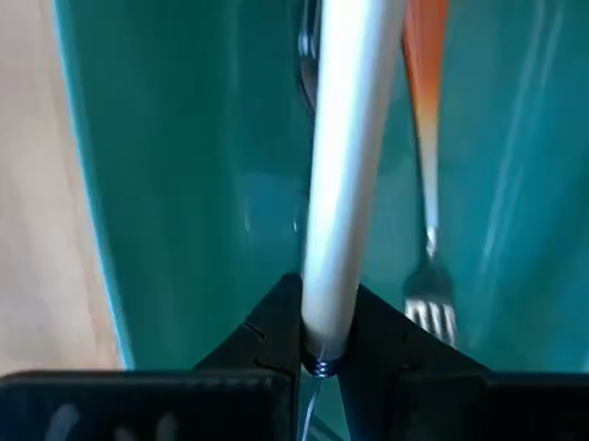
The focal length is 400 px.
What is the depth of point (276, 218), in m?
0.17
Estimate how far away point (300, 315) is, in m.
0.08
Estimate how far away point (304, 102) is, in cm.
14.6
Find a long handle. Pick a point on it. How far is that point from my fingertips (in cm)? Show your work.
Where the fingertips would meet: pixel (320, 293), depth: about 11.0 cm
Long handle: pixel (361, 22), depth: about 5.4 cm
Forward = object depth - fingertip depth = 5.4 - 11.0 = -5.6 cm
Right of the fingertips: about 0.1 cm
Down from the fingertips: about -4.7 cm
Straight-line distance = sqrt(forward^2 + right^2 + down^2) = sqrt((-5.6)^2 + 0.1^2 + (-4.7)^2) = 7.3 cm
